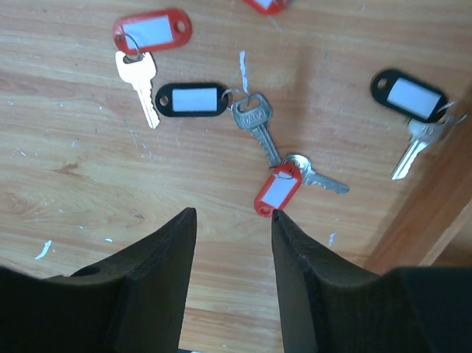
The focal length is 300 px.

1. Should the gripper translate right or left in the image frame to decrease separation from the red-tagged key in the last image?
Left.
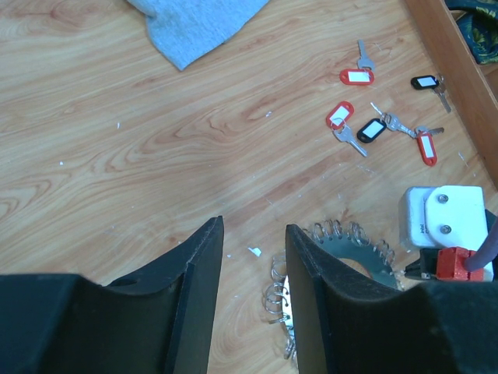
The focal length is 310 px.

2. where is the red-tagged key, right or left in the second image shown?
Right.
